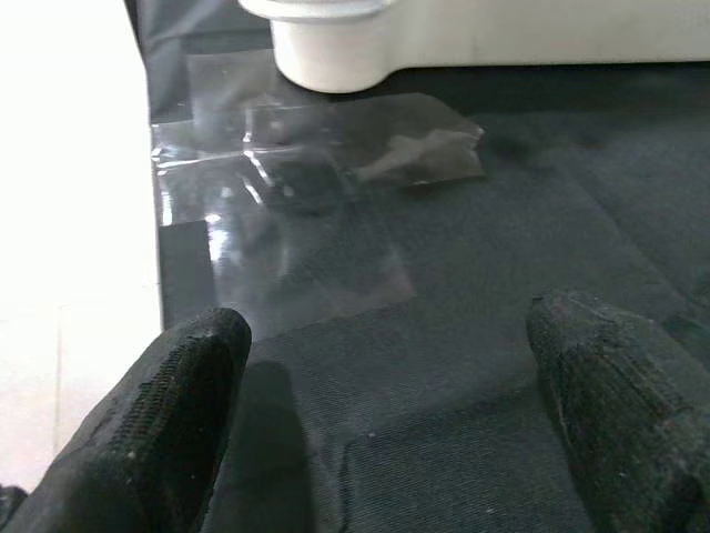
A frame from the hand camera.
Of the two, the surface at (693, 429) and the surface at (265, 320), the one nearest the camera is the surface at (693, 429).
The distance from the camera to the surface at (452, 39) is 0.19 m.
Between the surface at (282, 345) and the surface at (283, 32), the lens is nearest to the surface at (282, 345).
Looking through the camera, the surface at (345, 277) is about 0.13 m away.
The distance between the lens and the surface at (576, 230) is 0.15 m.
